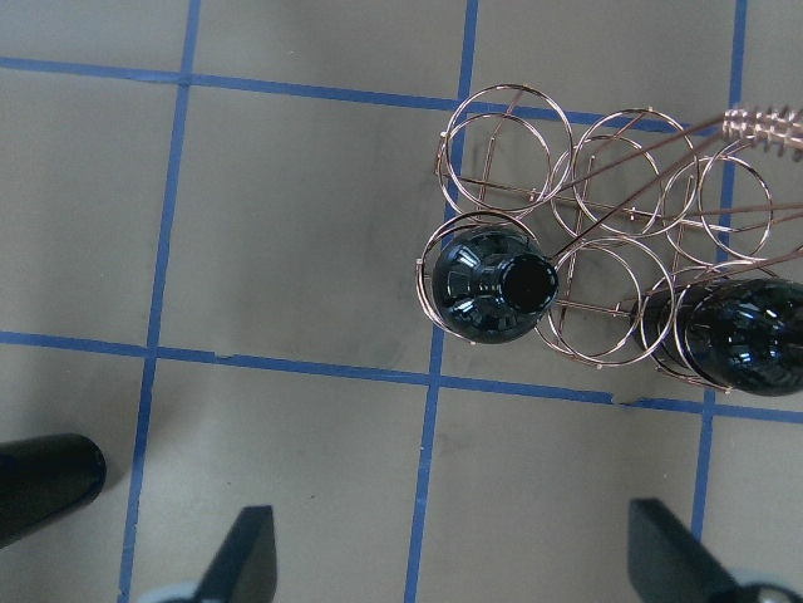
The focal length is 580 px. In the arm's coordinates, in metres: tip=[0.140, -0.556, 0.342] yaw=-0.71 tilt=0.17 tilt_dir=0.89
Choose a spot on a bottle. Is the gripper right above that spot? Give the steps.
Bottle: at (494, 283)
Where the gripper would land: (422, 400)
Gap right in the image ~ 0.027 m
Gap up in the image ~ 0.073 m
Image right, in the arm's axes = (cos(yaw), sin(yaw)) = (cos(-0.71), sin(-0.71)) = (0.758, -0.652)
Image up, in the arm's axes = (-sin(yaw), cos(yaw)) = (0.652, 0.758)
Move = gap right * image right + gap up * image up = 0.027 * (0.758, -0.652) + 0.073 * (0.652, 0.758) = (0.068, 0.038) m
New position = tip + move = (0.140, -0.556) + (0.068, 0.038) = (0.208, -0.518) m
Distance to move = sqrt(0.068**2 + 0.038**2) = 0.078 m
Lined up (within 0.02 m)? 0.078 >= 0.02, so no
